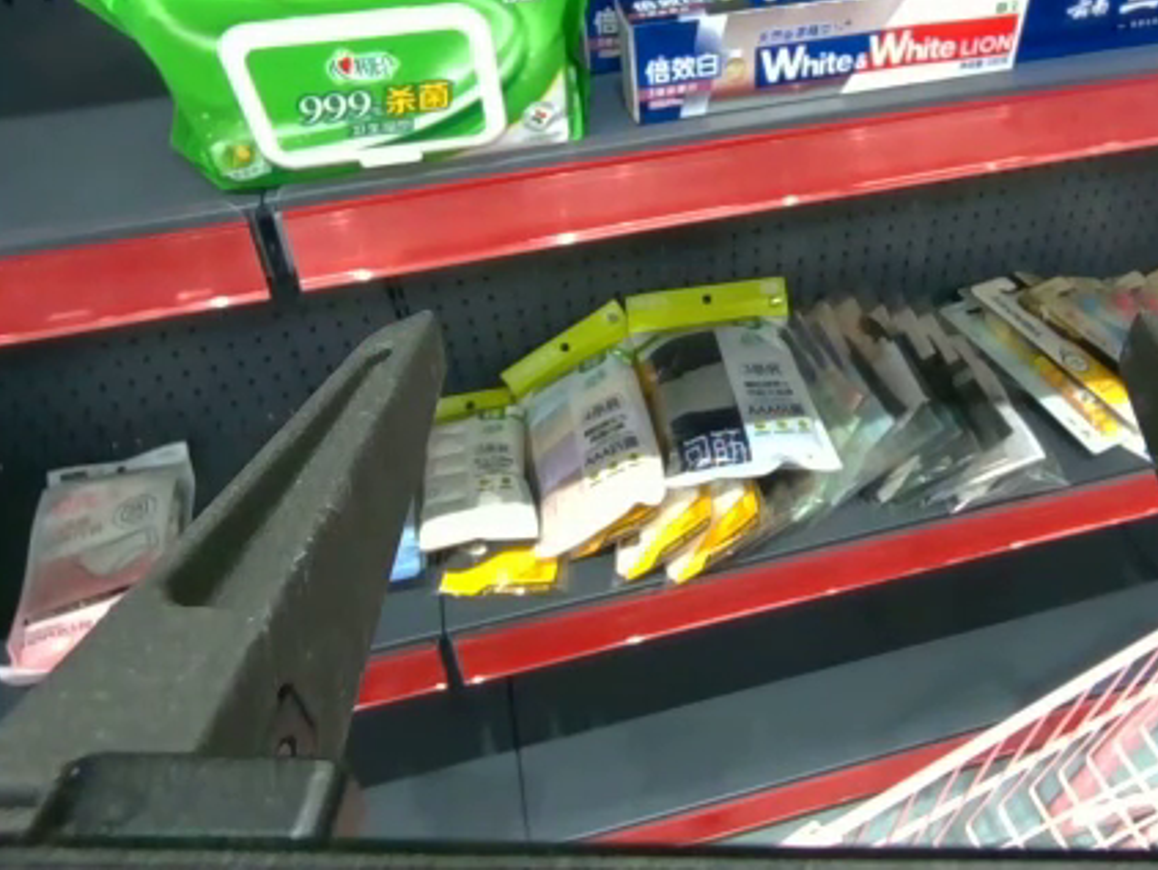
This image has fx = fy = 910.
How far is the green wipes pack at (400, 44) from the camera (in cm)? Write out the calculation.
True size ≈ 18.5 cm
Opposite edges: (159, 68), (582, 27)
Size in pixels = sqrt((582 - 159)^2 + (68 - 27)^2) = 425 px
Depth = focal length * true size / size in pixels = 910 * 18.5 / 425 = 39.6 cm
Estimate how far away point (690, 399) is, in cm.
76.0
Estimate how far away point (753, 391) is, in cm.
76.3
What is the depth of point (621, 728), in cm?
103.0
